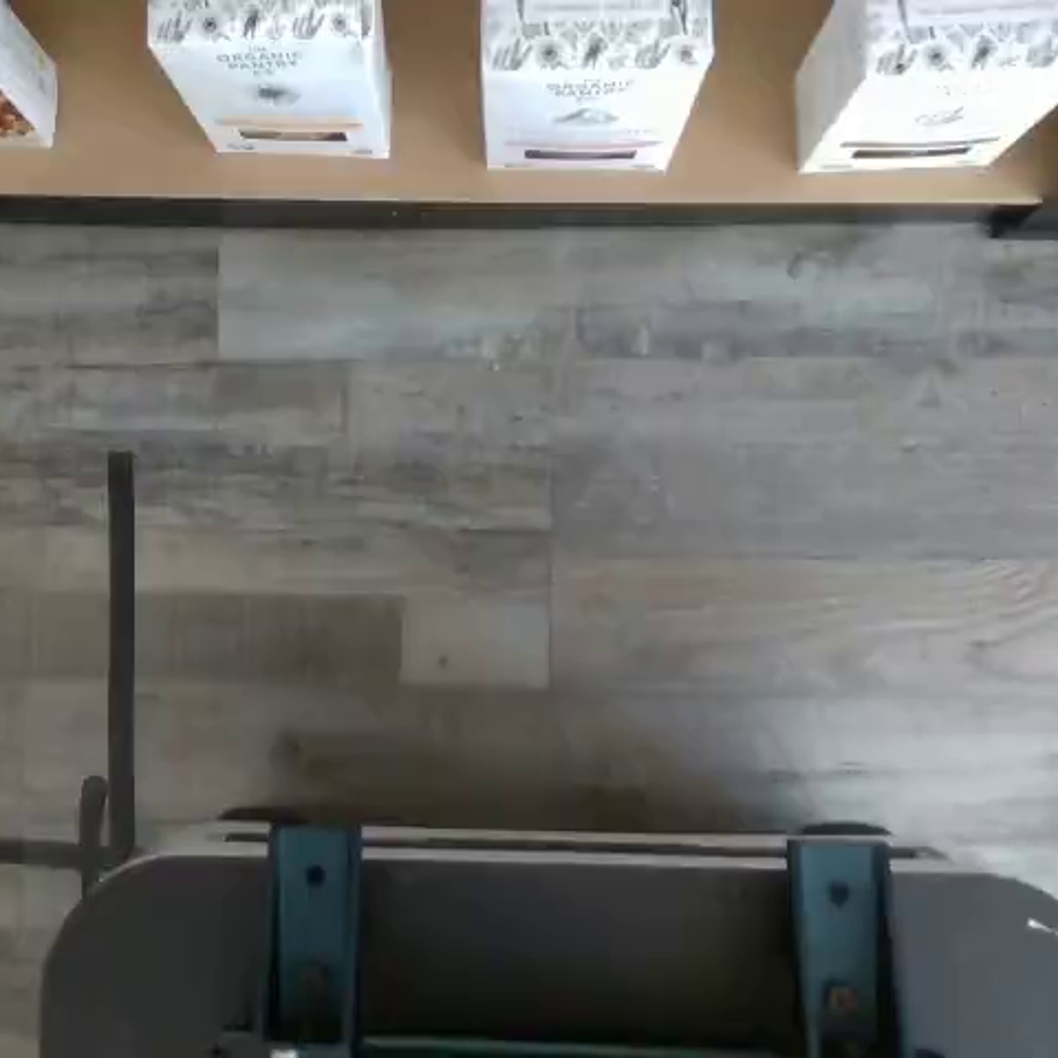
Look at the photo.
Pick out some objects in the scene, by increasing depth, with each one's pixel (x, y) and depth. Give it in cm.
- white cardboard box: [569, 84]; 73.6 cm
- white cardboard box: [256, 76]; 76.8 cm

